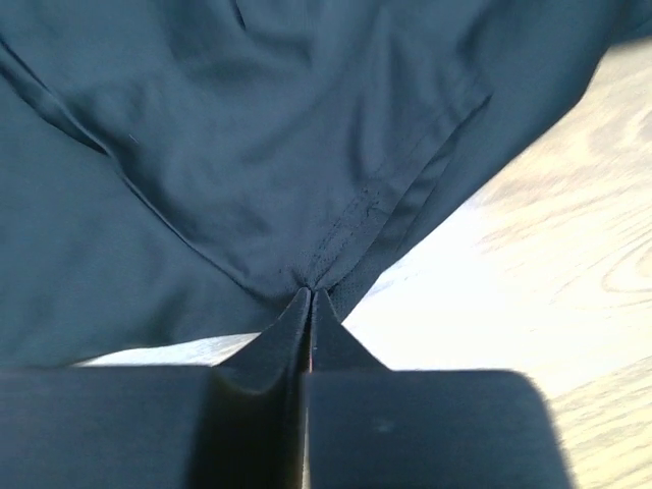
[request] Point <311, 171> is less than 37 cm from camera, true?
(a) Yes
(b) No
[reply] (a)
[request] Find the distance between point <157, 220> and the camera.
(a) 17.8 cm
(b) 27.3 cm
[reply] (a)
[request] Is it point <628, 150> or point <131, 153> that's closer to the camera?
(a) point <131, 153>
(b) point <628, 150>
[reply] (a)
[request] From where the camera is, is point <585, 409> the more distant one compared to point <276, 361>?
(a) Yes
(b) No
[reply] (a)
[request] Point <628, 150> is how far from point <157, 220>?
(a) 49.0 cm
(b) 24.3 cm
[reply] (b)
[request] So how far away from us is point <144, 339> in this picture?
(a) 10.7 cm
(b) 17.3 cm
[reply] (b)
